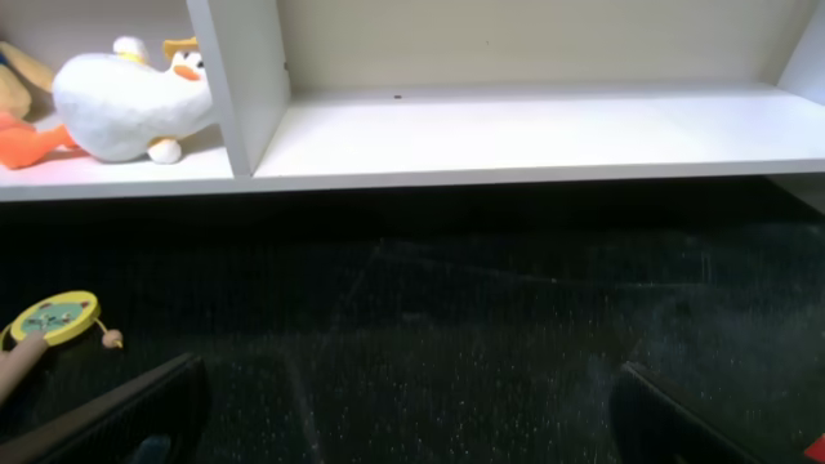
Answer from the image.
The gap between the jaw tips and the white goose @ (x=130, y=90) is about 11.6 in.
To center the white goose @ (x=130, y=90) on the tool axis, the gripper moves 7.6 in to the left and 1.0 in up.
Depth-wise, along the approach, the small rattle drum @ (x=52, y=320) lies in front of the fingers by 5.9 in.
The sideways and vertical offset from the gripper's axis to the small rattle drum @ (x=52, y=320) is 9.9 in to the left and 4.5 in down.
